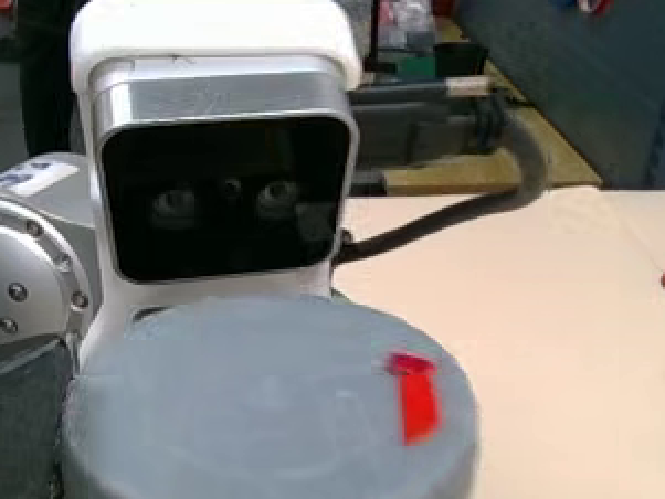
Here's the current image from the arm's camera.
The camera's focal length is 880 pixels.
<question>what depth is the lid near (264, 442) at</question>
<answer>Around 86 millimeters</answer>
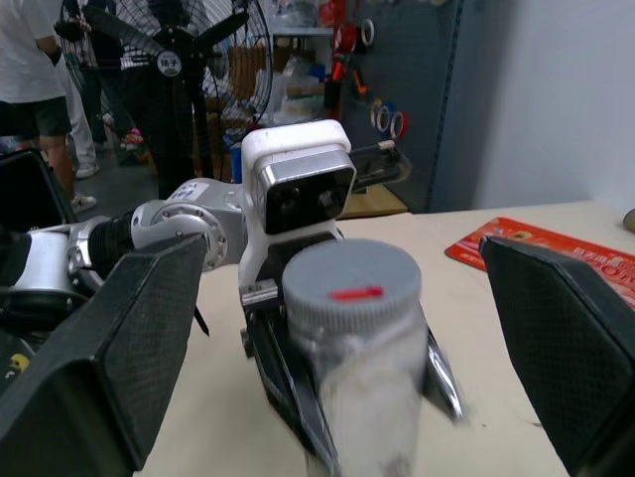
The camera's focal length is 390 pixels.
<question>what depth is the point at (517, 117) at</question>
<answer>Around 1017 millimeters</answer>
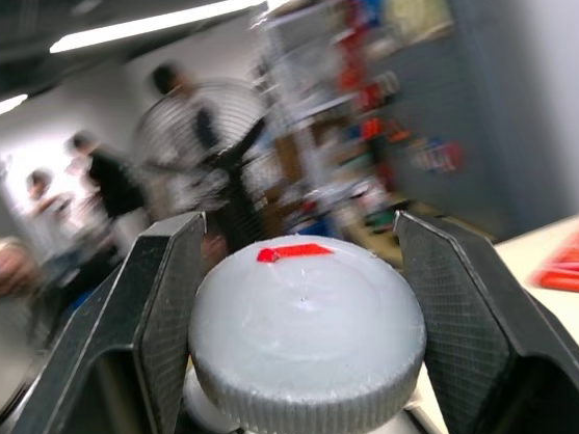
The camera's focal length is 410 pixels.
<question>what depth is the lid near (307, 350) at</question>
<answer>Around 73 millimeters</answer>
